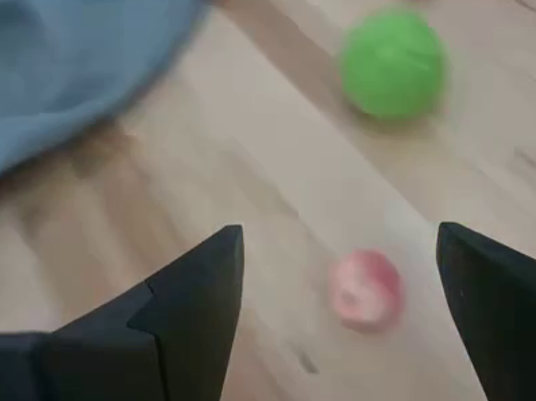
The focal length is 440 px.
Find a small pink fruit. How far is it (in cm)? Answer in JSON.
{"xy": [366, 296], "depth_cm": 17.4}
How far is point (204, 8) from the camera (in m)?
0.287
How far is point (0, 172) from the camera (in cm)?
24.8
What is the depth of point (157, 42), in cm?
27.1
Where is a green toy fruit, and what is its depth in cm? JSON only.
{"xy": [393, 58], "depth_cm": 19.3}
